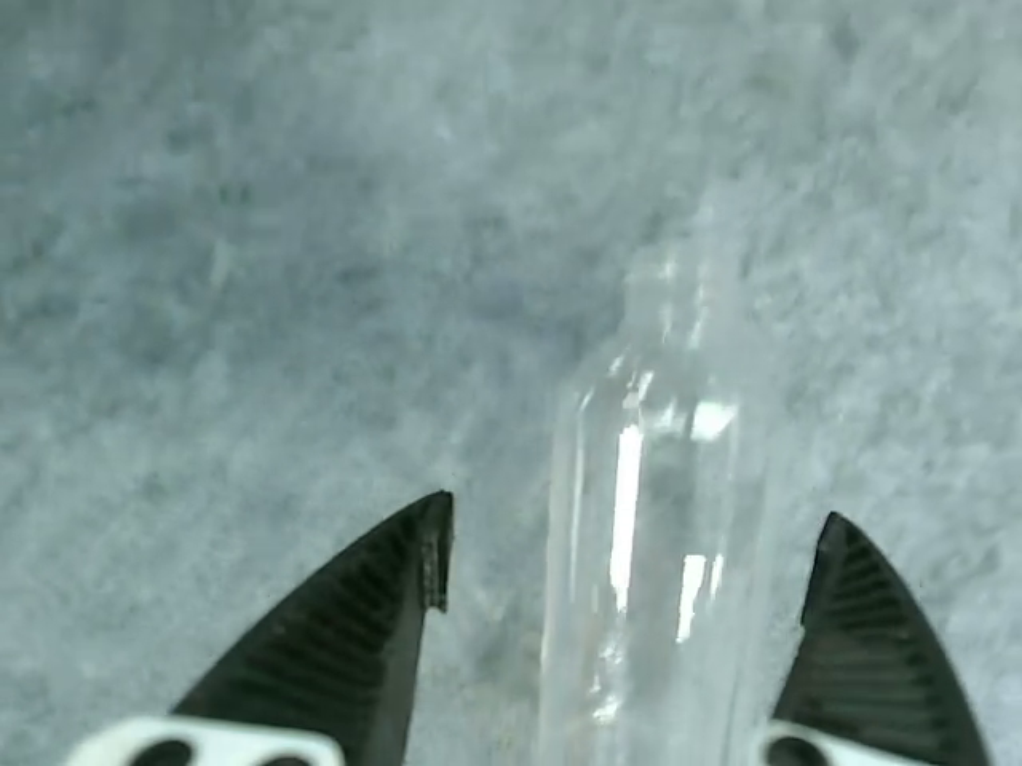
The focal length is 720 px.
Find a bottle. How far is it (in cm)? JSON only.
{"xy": [661, 527], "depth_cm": 15.9}
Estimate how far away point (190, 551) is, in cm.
15.5
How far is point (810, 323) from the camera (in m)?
0.150
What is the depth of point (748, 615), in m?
0.165
